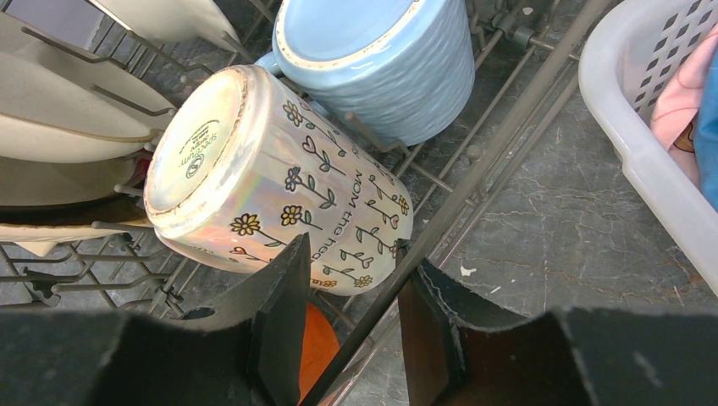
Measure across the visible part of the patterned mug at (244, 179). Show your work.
Actual size ≈ 13.9 cm
Opposite edges: (172, 120), (374, 285)
Apparent size = √((374 - 172)² + (285 - 120)²) = 261 px
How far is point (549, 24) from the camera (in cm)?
27.0
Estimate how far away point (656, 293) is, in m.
0.223
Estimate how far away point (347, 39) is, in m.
0.185
